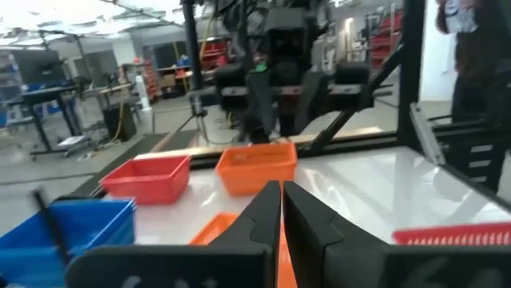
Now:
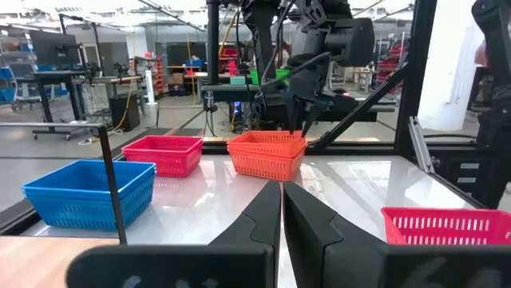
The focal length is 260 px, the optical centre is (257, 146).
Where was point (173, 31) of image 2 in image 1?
[158, 33]
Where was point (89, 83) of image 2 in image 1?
[79, 97]
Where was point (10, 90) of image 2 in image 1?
[4, 113]
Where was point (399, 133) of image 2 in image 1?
[401, 121]
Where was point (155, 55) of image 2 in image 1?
[143, 60]
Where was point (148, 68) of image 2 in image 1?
[138, 74]
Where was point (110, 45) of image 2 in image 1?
[97, 54]
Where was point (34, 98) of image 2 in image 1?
[28, 118]
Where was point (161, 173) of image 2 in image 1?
[146, 202]
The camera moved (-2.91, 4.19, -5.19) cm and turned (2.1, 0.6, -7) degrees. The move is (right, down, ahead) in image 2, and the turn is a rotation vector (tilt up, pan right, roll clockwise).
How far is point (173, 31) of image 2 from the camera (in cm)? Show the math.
Match in image 1: (158, 33)
Lens distortion: small
Without the rotation = (158, 33) rotated by (-2.1, -0.6, 7) degrees = (170, 33)
Disparity in x = 170 − 173 = -3 px, too small to triangulate
Estimated depth ≈ 389.9 cm
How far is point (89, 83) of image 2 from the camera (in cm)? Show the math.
Match in image 1: (79, 97)
Lens distortion: small
Without the rotation = (79, 97) rotated by (-2.1, -0.6, 7) degrees = (83, 85)
Disparity in x = 83 − 89 = -6 px, too small to triangulate
Estimated depth ≈ 347.7 cm
